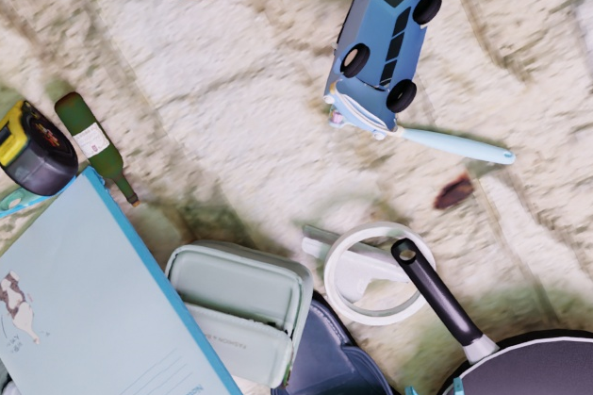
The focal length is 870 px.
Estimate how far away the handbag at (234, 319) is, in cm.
72.7
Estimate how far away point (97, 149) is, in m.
0.699
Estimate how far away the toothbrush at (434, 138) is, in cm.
69.5
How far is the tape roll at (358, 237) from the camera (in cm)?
72.8
